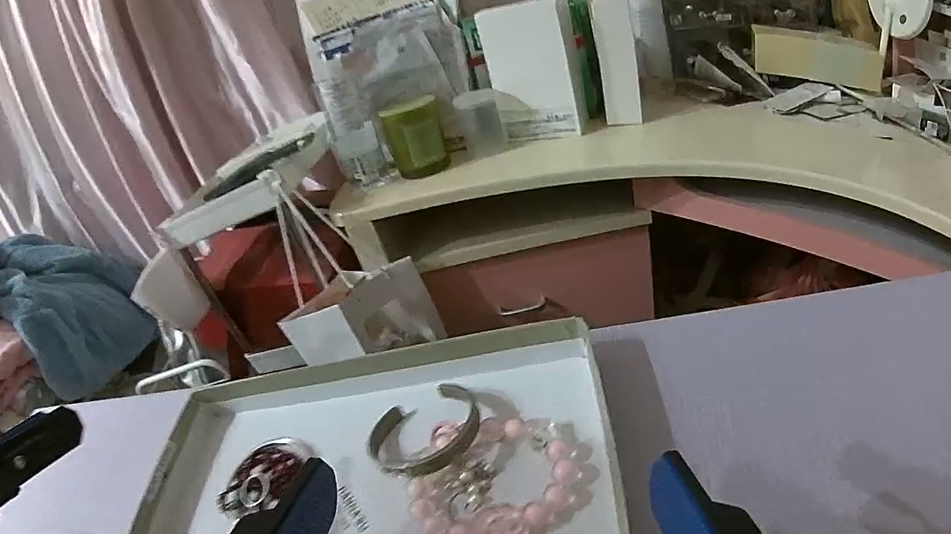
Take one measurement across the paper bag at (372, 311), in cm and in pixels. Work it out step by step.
Actual size ~ 20.1 cm
Edge pixels: (284, 334), (429, 297)
Size in pixels = sqrt((429 - 284)**2 + (334 - 297)**2) = 150 px
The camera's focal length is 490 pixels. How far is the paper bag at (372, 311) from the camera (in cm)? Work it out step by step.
Distance = focal length * actual size / size in pixels = 490 * 20.1 / 150 = 65.7 cm
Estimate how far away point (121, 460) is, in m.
0.33
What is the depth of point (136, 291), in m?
0.54
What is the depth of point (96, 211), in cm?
90.3
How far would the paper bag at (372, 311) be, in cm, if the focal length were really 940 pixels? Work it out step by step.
Distance = focal length * actual size / size in pixels = 940 * 20.1 / 150 = 126.0 cm
